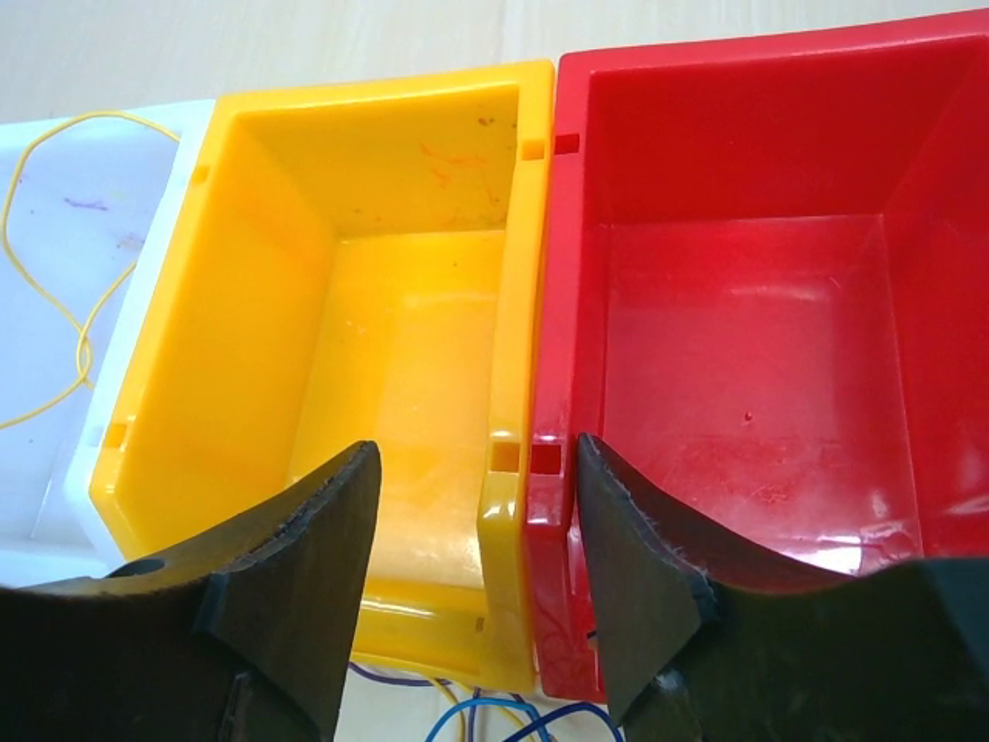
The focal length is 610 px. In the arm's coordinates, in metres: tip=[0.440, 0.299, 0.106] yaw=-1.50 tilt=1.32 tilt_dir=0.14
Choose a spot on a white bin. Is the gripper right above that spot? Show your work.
White bin: at (39, 279)
Spot straight below the gripper: (476, 454)
Gap right in the image ≈ -0.229 m
Gap up in the image ≈ 0.117 m
Image right, in the arm's axes = (cos(yaw), sin(yaw)) = (cos(-1.50), sin(-1.50)) = (0.071, -0.997)
Image up, in the arm's axes = (-sin(yaw), cos(yaw)) = (0.997, 0.071)
Move = gap right * image right + gap up * image up = -0.229 * (0.071, -0.997) + 0.117 * (0.997, 0.071) = (0.100, 0.237) m
Target = tip + move = (0.440, 0.299) + (0.100, 0.237) = (0.540, 0.536) m
Distance to move = sqrt(0.100^2 + 0.237^2) = 0.257 m
Lined up (within 0.02 m)? 0.257 >= 0.02, so no
